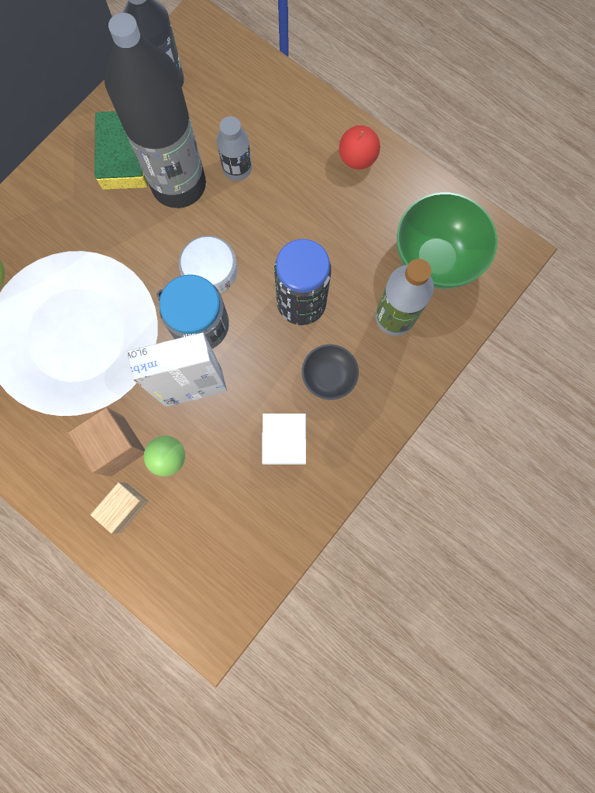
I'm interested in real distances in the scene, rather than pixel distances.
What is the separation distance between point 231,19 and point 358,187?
371 millimetres

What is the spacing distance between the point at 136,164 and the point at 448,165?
126.8cm

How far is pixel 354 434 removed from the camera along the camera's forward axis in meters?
0.867

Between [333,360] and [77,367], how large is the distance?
379 mm

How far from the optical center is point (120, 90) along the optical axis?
693 mm

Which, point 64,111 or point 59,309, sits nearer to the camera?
point 59,309

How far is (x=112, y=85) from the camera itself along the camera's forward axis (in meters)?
0.695

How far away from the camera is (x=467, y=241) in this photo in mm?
910

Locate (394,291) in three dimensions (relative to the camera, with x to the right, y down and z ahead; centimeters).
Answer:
(12.6, -13.6, 77.0)

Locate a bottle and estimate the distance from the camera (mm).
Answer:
(153, 115), 718 mm

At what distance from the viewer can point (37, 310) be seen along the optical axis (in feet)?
2.940

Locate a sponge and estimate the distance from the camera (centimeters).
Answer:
(115,155), 90.9 centimeters

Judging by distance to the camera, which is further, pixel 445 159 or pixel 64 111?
pixel 445 159

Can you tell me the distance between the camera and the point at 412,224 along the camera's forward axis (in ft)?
2.959

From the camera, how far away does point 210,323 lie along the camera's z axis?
0.800 m

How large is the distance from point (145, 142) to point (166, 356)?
0.964 feet

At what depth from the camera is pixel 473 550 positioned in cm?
165.1

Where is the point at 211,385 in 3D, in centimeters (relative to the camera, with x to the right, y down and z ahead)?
(-11.8, -1.5, 81.4)
